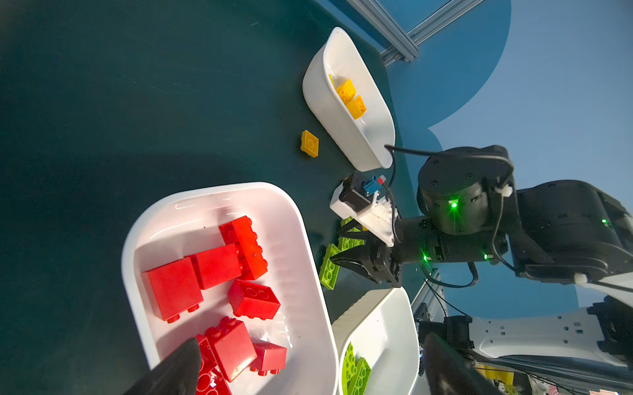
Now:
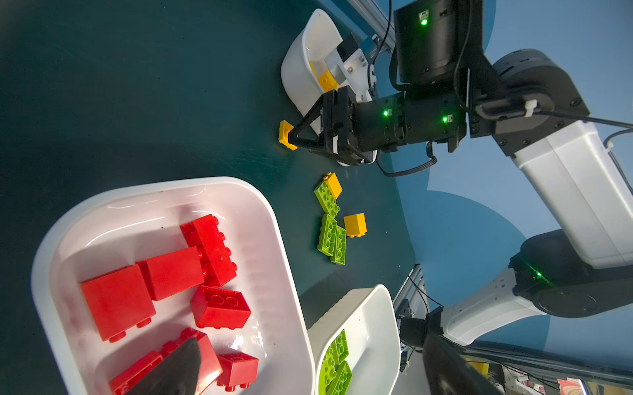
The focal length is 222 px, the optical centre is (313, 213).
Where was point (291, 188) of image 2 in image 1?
[312, 192]
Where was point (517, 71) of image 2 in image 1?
moved
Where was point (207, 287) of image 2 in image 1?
[242, 281]
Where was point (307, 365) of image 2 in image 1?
[331, 358]
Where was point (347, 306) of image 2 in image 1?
[366, 306]
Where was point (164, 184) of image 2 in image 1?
[213, 189]
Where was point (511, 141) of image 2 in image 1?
moved
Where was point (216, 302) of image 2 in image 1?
[250, 294]
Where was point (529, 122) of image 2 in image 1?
moved
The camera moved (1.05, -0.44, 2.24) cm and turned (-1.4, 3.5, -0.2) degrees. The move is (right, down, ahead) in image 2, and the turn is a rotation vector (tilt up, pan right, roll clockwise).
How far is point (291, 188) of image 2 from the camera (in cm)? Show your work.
In image 1: (312, 192)
Lens distortion: small
Corrected for the turn = (312, 192) rotated by (1.4, -3.5, 0.2) degrees = (298, 186)
Parallax in x = 298 − 291 = 7 px, too small to triangulate
Estimated depth ≈ 34.3 cm
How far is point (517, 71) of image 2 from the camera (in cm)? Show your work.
In image 1: it moved, so can't triangulate
Estimated depth ≈ 19.4 cm
